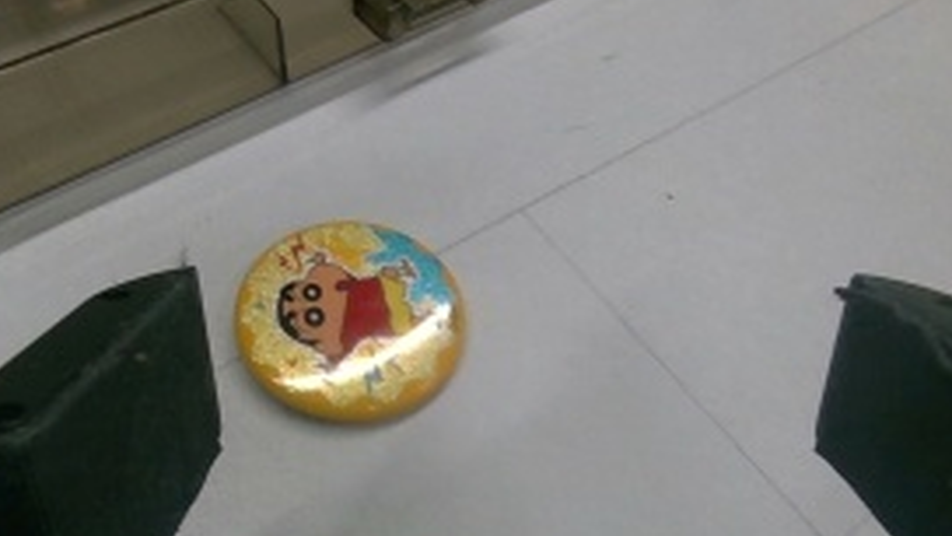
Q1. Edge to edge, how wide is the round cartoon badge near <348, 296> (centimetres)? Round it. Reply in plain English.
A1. The real width of the round cartoon badge near <348, 296> is roughly 4 centimetres.

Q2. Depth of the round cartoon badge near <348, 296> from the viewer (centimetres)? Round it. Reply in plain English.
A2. From the viewpoint of this photo, the round cartoon badge near <348, 296> is 14 centimetres away.

